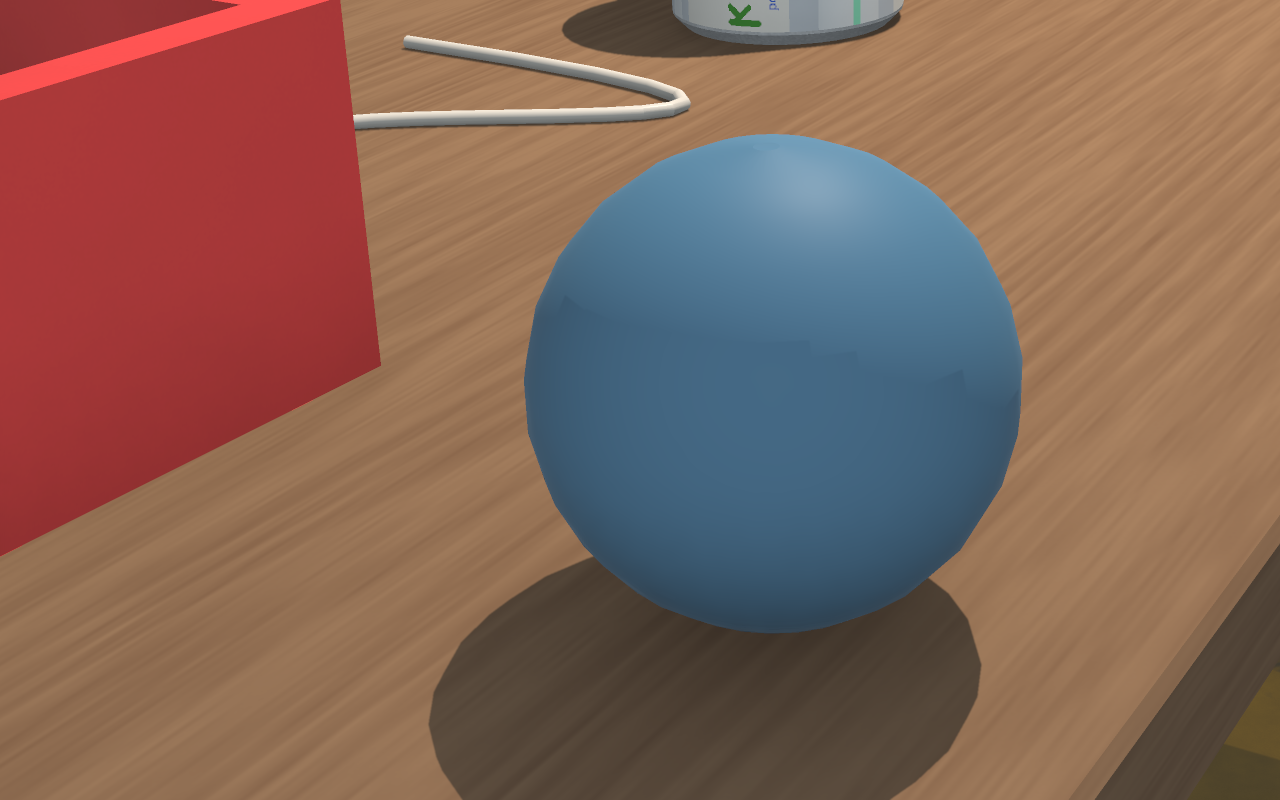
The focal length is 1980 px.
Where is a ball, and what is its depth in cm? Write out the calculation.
Pixel: (773, 383)
Endpoints: (540, 465), (1008, 300)
Size in the image = √((1008 − 540)² + (465 − 300)²) = 496 px
Real size ≈ 7.0 cm
Depth = focal length × real size / size in the image = 1980 × 7.0 / 496 = 27.9 cm
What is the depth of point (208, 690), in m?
0.293
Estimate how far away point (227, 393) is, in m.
0.368
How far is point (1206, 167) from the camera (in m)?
0.487
